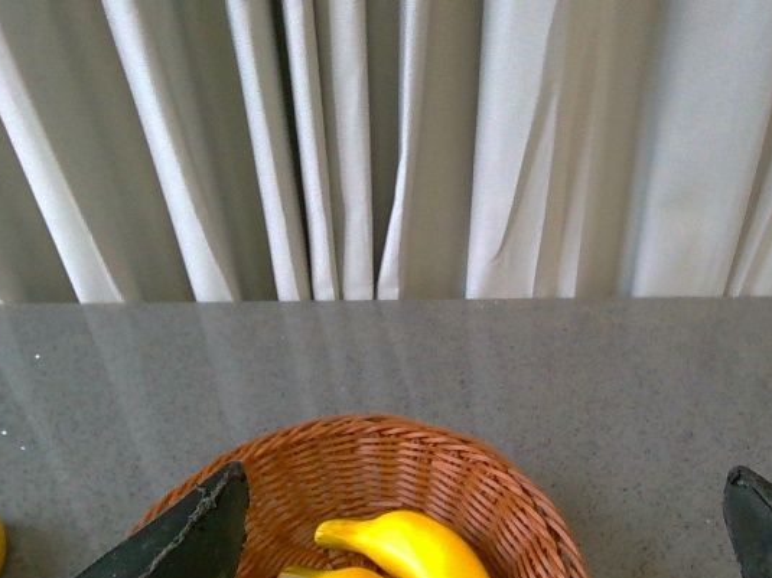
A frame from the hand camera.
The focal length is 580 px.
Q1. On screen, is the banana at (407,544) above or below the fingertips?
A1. below

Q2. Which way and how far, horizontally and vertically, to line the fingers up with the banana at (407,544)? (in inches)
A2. left 1.0, then down 6.9

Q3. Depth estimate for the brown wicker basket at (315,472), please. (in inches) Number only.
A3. 14.5

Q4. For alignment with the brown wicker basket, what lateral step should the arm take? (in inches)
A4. left 3.4

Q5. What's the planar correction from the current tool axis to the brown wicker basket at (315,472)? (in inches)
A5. left 3.4, then down 7.1

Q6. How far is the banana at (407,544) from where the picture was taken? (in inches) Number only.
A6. 12.2

